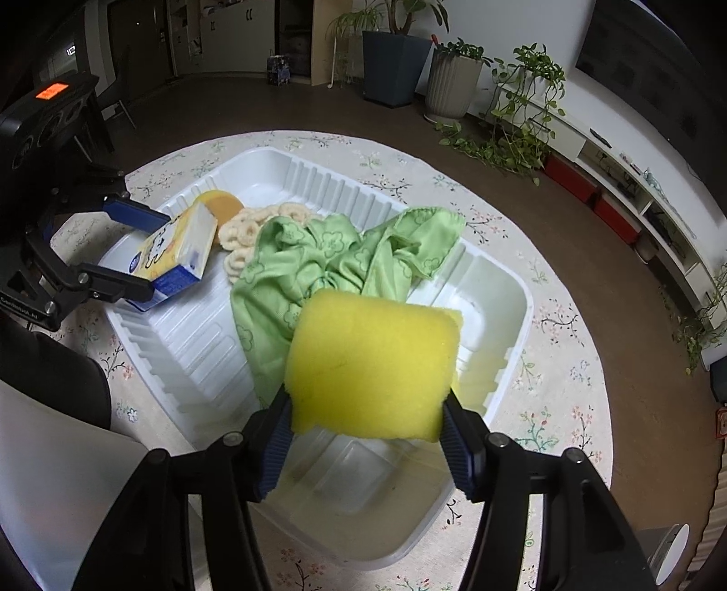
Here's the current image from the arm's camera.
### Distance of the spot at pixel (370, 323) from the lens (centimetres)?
From the lens, the spot at pixel (370, 323) is about 10.5 cm away.

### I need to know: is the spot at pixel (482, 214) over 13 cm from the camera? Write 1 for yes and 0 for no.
1

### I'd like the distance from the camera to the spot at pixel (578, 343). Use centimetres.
The distance between the lens and the spot at pixel (578, 343) is 18.1 cm.

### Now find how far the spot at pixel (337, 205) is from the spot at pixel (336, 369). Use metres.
distance from the spot at pixel (336, 369) to the spot at pixel (337, 205) is roughly 0.152 m

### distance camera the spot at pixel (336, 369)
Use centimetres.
The spot at pixel (336, 369) has a depth from the camera of 10.2 cm.

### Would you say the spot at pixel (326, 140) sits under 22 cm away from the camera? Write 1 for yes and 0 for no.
0

